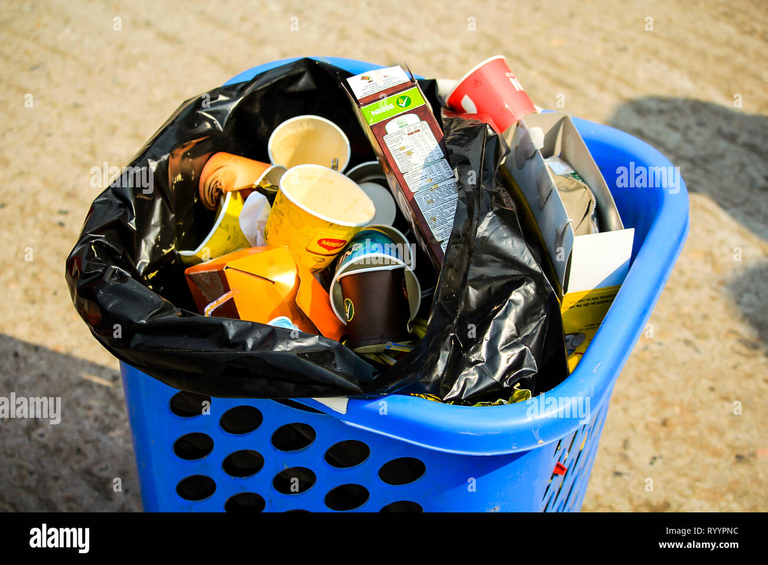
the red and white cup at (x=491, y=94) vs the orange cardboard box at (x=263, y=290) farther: The red and white cup.
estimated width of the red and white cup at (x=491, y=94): 0.077 m.
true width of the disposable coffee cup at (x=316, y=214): 0.081 m.
